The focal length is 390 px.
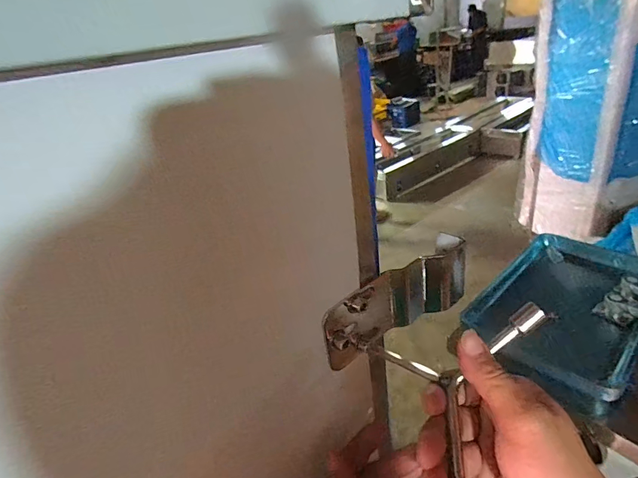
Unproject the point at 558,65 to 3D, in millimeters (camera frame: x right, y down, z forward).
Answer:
(1275, -925, 2013)

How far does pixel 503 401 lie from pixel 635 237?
5.056 ft

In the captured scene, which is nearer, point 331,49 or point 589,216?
point 331,49

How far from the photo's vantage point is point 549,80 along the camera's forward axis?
208.3 centimetres

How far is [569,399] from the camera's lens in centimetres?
87.4

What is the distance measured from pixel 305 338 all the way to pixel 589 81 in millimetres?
2276

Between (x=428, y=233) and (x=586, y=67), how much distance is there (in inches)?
53.91

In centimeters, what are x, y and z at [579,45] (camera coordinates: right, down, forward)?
(130.0, -96.3, 187.7)

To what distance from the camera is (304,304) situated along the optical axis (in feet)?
0.931

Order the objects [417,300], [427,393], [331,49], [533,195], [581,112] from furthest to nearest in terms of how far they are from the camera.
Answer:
[533,195]
[581,112]
[417,300]
[427,393]
[331,49]

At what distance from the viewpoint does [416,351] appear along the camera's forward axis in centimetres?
216.6

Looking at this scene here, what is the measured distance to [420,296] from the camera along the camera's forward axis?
1.057 feet

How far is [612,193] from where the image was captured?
2006 millimetres

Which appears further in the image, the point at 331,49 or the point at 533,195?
the point at 533,195

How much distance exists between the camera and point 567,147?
2082 mm

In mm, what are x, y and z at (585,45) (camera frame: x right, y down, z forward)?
(1311, -952, 1852)

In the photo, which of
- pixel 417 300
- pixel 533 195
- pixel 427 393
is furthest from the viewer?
pixel 533 195

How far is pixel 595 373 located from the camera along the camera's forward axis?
858mm

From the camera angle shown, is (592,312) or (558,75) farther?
(558,75)

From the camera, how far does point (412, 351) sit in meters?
2.163

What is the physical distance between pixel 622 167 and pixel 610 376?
1555mm

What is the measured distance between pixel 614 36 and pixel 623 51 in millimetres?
82

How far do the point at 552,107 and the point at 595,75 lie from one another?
275mm
